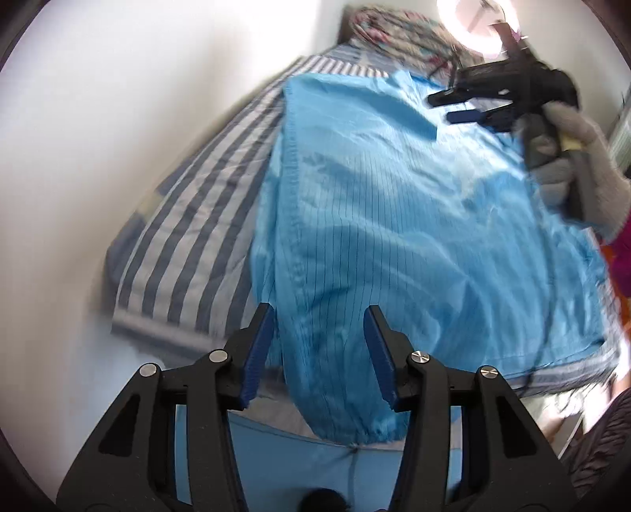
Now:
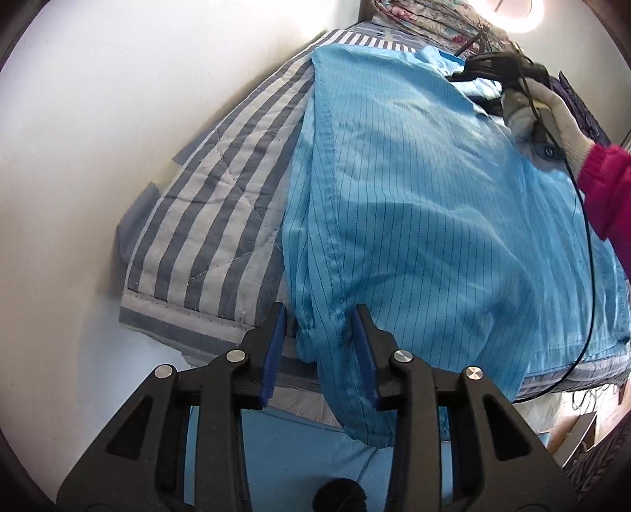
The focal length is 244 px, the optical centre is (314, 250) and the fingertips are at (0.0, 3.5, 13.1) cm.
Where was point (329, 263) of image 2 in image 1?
[293, 279]
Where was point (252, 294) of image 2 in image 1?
[223, 311]
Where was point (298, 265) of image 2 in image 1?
[263, 284]
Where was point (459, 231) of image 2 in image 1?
[410, 251]
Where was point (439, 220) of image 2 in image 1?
[391, 242]
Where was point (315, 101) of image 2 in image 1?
[283, 135]
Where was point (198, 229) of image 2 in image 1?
[178, 256]
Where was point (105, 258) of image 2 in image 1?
[96, 279]
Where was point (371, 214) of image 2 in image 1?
[329, 236]
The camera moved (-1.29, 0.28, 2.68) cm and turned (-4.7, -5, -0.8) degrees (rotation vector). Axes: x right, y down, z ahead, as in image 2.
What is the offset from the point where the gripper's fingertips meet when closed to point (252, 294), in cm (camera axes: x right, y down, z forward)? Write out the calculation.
Same point in image 1: (223, 311)
Lens distortion: small
Corrected for the turn = (223, 311) rotated by (4.7, 5, 0.8) degrees = (247, 288)
Shift in y = 288 - 294 = -6 px, too small to triangulate
Depth: about 12.9 cm
Right of the camera = (x - centre x) * depth / focal length = (252 - 314) * 12.9 / 244 = -3.3 cm
Down from the camera = (y - centre y) * depth / focal length = (294 - 250) * 12.9 / 244 = 2.3 cm
Offset = (right, down, depth) - fingertips = (-3.3, 2.3, 12.9) - (0.0, 3.5, 13.1) = (-3.3, -1.2, -0.2) cm
Between the fingers? maybe
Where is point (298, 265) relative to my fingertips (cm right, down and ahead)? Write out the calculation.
Same point in image 1: (263, 284)
Lens distortion: too large to triangulate
Depth: about 12.8 cm
Right of the camera = (x - centre x) * depth / focal length = (298 - 314) * 12.8 / 244 = -0.8 cm
Down from the camera = (y - centre y) * depth / focal length = (265 - 250) * 12.8 / 244 = 0.8 cm
Offset = (right, down, depth) - fingertips = (-0.8, 0.8, 12.8) - (0.0, 3.5, 13.1) = (-0.8, -2.7, -0.3) cm
Between the fingers? no
